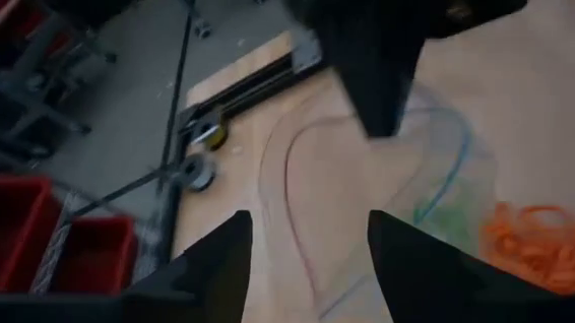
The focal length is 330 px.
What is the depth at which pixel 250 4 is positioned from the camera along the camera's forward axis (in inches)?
100.87

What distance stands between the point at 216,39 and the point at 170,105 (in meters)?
0.639

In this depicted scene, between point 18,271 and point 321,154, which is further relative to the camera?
point 18,271

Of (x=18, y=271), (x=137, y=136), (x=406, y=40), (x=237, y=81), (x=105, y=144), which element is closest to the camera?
(x=406, y=40)

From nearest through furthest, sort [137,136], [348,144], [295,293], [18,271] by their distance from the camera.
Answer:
[295,293] → [348,144] → [18,271] → [137,136]

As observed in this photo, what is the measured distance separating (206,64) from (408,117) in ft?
7.385

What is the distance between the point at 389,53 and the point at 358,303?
11.53 inches

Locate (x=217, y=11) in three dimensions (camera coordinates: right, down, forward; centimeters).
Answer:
(-59.7, -128.4, 282.7)

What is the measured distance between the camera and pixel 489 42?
44.1 cm

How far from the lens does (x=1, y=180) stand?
1.082 m

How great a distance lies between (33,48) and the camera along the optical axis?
3102mm

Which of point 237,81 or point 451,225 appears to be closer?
point 451,225

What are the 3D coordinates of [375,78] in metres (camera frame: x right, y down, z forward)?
(0.040, -0.038, 0.152)

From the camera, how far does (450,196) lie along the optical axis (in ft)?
1.195

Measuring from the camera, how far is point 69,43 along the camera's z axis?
369.2 centimetres

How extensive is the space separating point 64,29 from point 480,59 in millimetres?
4156

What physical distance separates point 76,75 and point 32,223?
3764 mm

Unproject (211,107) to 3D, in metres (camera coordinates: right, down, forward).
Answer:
(-0.158, -0.113, 0.689)

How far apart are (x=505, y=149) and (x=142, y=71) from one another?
10.737 ft

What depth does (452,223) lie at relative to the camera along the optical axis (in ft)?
1.141

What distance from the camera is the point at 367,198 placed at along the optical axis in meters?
0.417

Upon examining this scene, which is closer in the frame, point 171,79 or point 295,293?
point 295,293

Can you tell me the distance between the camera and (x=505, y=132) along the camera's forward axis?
36.9cm
